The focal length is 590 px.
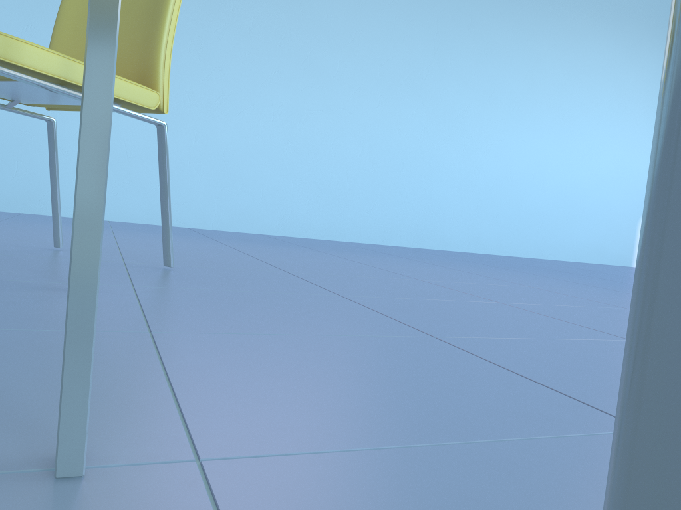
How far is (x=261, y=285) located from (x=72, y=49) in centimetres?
70

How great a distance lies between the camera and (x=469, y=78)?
3602mm

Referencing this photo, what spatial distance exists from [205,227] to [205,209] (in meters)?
0.10

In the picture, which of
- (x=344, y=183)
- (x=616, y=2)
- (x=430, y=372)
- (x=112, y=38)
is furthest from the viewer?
(x=616, y=2)

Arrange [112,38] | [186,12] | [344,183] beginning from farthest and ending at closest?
[344,183], [186,12], [112,38]

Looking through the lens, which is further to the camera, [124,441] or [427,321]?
[427,321]

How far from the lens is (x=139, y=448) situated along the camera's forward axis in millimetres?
374

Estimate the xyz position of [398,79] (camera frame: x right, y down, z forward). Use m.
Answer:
(0.34, -1.03, 3.44)

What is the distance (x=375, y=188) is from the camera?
11.4 ft

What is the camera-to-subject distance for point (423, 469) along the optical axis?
387 millimetres

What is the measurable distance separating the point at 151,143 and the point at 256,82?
648mm

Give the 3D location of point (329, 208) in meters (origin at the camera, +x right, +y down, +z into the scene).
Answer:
(-0.06, -0.27, 3.38)

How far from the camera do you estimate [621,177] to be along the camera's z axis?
408 cm

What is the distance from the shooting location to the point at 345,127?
3363 millimetres

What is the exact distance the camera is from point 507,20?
12.2 ft

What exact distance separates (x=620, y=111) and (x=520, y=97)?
864 millimetres

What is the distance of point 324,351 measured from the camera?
686 mm

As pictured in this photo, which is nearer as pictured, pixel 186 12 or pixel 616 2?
pixel 186 12

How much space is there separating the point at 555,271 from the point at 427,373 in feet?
7.43

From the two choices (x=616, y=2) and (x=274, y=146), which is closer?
(x=274, y=146)

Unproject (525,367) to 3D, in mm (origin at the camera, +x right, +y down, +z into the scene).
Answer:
(222, 136, 711)

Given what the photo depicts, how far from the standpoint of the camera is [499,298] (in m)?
1.40

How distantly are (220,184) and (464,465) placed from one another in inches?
114
